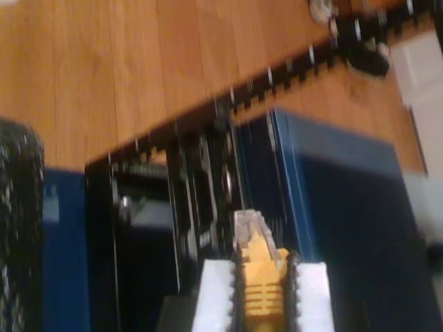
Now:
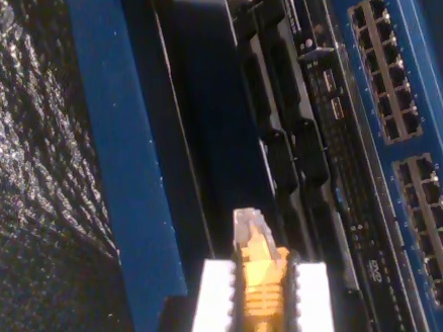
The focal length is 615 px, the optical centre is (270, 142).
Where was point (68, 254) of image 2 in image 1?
out of view
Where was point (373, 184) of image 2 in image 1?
out of view
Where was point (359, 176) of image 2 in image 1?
out of view
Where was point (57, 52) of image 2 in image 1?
[26, 282]
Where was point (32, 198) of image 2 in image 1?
out of view
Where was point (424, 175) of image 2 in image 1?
out of view
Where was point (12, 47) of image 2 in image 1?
out of view
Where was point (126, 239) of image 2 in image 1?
out of view
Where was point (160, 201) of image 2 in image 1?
out of view
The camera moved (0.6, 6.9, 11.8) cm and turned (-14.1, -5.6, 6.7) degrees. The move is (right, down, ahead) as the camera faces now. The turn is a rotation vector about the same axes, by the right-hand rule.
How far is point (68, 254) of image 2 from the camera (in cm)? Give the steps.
In image 1: out of view, so can't triangulate
Depth ≈ 41.7 cm
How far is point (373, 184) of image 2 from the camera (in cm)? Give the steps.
In image 1: out of view, so can't triangulate
Depth ≈ 36.7 cm
